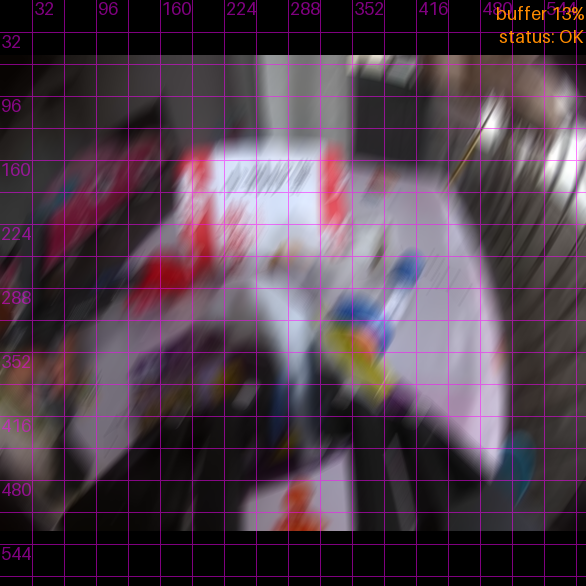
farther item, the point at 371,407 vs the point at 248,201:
point at 248,201
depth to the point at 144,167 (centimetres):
146.7
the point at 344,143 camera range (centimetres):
71.1
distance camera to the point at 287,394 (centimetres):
8.8
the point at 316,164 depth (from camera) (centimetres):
20.1
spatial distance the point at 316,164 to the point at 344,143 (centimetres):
71.0
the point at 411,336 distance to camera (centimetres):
20.4
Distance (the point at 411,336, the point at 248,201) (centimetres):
20.7
